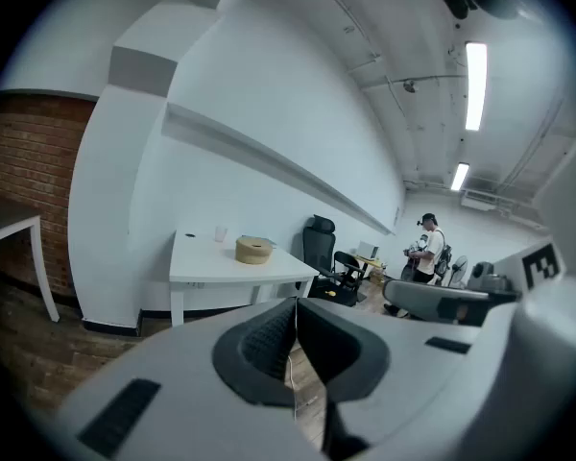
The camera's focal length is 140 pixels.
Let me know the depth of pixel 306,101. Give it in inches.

About 40 in.

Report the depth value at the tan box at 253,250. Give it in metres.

Estimated at 0.74 m.

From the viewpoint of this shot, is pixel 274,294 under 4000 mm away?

Yes.

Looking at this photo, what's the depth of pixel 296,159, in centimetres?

Depth: 113 cm.

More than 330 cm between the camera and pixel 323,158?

No.

